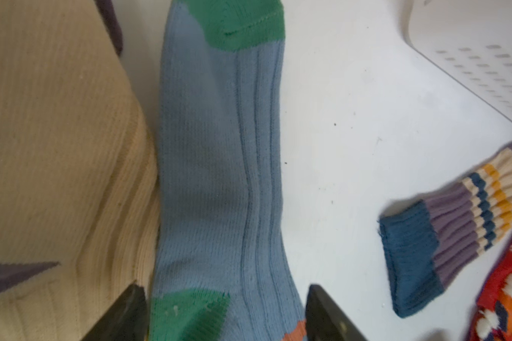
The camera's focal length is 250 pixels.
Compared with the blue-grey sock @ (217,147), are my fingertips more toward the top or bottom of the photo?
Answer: The fingertips are nearer the bottom of the photo than the blue-grey sock @ (217,147).
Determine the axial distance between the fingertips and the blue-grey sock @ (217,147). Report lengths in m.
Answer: That'd be 0.064 m.
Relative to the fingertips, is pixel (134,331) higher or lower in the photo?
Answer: Pixel (134,331) is lower in the photo.
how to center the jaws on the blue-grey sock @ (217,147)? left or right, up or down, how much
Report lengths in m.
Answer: Move the gripper 0.004 m to the left and 0.027 m up.
